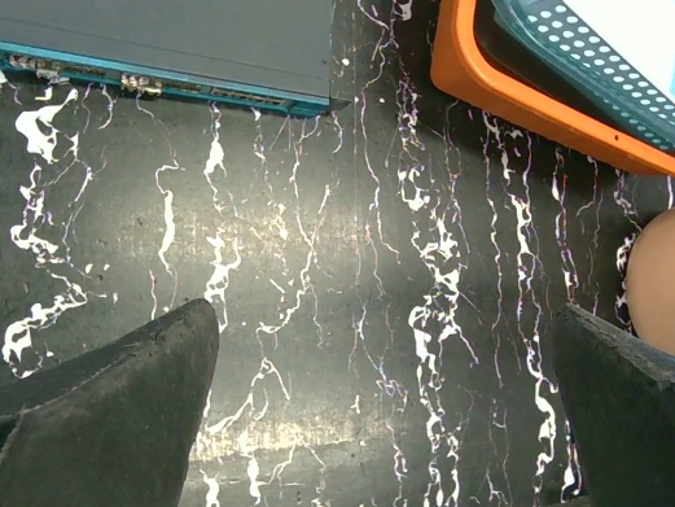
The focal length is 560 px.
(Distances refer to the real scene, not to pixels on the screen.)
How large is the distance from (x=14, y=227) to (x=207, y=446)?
0.214 meters

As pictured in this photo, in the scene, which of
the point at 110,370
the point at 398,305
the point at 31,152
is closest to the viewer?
the point at 110,370

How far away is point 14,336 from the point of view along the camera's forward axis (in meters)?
0.411

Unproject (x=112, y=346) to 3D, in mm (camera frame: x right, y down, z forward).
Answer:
(-43, 18, 112)

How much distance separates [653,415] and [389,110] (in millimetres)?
477

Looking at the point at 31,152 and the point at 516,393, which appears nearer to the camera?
the point at 31,152

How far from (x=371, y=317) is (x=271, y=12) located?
0.272m

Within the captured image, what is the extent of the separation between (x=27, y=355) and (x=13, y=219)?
9.6 cm

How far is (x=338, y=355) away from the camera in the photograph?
49.8cm

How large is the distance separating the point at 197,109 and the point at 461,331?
31.7 cm

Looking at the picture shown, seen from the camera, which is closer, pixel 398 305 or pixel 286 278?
pixel 286 278

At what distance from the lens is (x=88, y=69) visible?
16.31 inches

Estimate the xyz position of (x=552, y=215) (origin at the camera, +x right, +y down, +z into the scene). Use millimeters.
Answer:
(240, -42, 604)

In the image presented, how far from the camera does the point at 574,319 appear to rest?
0.126 metres

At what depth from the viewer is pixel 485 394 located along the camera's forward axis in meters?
0.554

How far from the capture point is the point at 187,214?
459 mm

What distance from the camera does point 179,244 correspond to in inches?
17.93

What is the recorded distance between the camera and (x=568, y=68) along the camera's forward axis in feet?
1.515

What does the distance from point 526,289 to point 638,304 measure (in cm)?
15.0

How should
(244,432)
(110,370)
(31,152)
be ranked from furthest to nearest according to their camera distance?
(244,432), (31,152), (110,370)

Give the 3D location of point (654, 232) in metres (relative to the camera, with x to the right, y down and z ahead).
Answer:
(0.369, -0.024, 0.615)

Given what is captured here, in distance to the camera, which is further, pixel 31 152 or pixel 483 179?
pixel 483 179

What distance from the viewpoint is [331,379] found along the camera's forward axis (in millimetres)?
494
